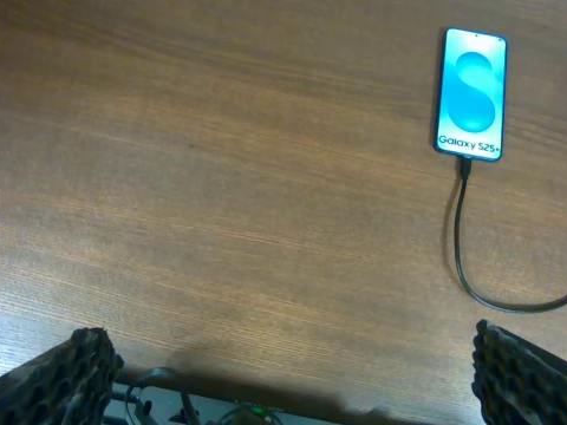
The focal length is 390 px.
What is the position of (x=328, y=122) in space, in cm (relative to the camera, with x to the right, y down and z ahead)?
(4.9, -9.7, 41.3)

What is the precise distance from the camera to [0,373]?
1.134 feet

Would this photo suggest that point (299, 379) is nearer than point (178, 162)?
Yes

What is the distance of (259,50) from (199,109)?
0.317 feet

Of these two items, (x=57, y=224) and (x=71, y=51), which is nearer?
(x=57, y=224)

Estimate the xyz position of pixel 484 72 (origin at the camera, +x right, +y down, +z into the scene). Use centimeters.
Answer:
(23.1, -16.0, 42.8)

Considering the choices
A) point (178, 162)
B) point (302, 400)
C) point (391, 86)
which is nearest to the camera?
point (302, 400)

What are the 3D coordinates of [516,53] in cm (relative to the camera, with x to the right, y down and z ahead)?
(28.0, -19.0, 44.5)

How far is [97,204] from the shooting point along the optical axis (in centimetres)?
38.2

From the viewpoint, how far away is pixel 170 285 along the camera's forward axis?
14.53 inches

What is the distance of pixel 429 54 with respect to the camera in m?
0.44

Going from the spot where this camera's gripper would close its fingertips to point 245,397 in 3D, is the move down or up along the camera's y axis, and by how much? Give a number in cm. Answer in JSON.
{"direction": "down", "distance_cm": 13.6}

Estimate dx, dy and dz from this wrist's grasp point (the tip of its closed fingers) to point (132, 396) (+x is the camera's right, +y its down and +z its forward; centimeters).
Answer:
(-12.8, 12.0, 22.8)

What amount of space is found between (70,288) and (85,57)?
9.54 inches

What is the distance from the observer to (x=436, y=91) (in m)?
0.43

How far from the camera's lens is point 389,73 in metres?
0.43

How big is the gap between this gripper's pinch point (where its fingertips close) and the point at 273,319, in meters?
0.28

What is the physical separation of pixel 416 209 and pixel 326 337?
0.525 feet

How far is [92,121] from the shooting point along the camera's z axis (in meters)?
0.40

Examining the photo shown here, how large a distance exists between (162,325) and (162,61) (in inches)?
10.79

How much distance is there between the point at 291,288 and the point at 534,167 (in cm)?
30.3

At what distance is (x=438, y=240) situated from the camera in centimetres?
39.2

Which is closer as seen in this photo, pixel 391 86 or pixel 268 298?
pixel 268 298

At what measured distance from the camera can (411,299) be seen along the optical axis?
0.38 metres

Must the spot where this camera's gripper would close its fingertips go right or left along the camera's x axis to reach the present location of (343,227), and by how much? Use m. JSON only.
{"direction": "right", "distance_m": 0.058}

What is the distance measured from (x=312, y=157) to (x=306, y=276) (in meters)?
0.12

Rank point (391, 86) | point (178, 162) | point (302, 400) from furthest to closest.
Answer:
point (391, 86)
point (178, 162)
point (302, 400)
